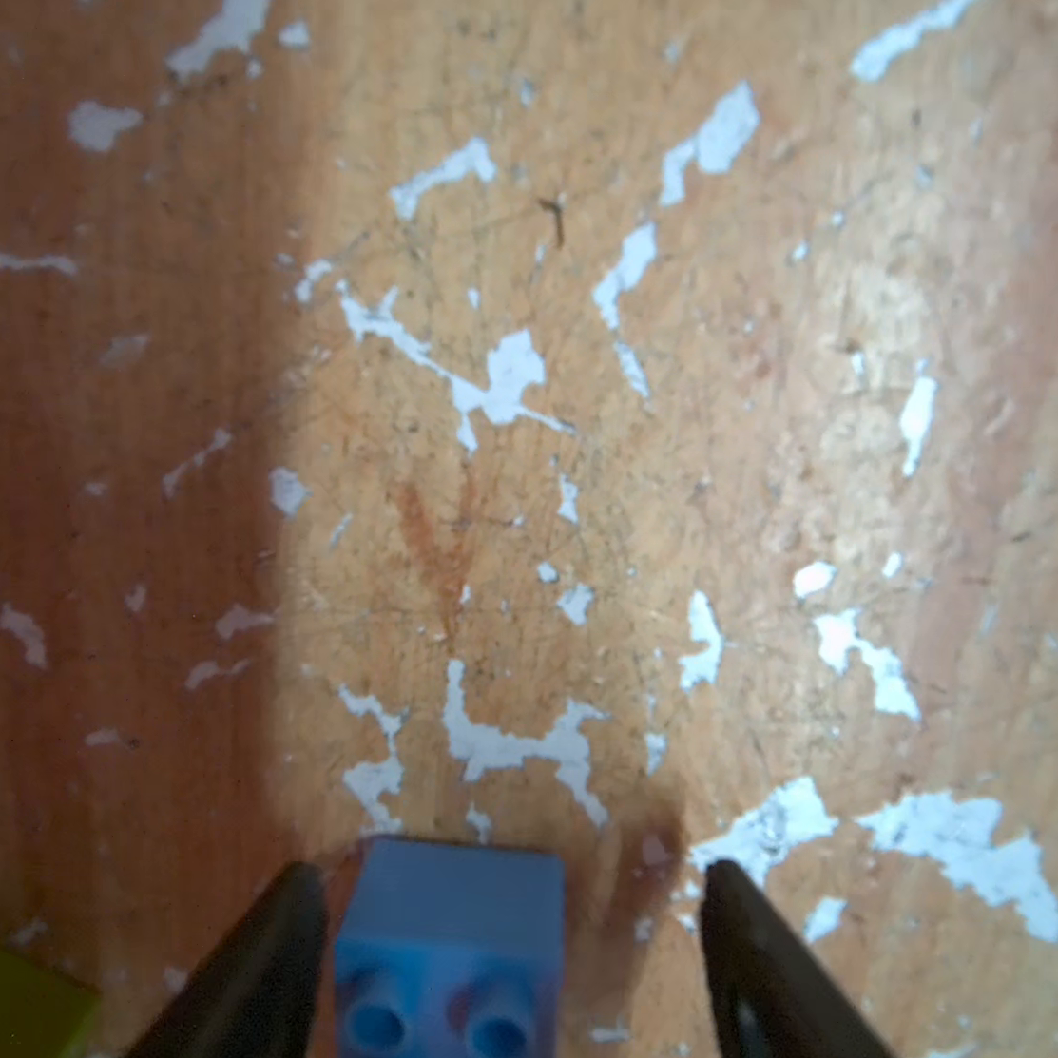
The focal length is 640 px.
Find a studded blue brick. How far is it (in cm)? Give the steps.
Location: (449, 951)
Edges: (336, 979), (562, 979)
Apparent span = 562 - 336 = 226 px
True span ≈ 3.1 cm
Depth = focal length · true span / apparent span = 640 · 3.1 / 226 = 8.8 cm
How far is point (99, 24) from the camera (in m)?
0.083
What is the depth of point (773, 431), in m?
0.089
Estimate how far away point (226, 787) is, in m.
0.105
